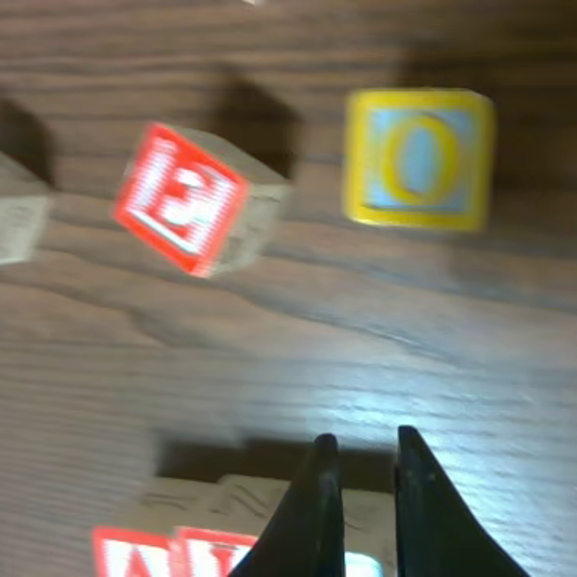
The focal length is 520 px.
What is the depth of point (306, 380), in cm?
16.5
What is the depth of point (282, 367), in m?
0.166
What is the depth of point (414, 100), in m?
0.113
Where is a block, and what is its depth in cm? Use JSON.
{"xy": [419, 130], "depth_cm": 11.4}
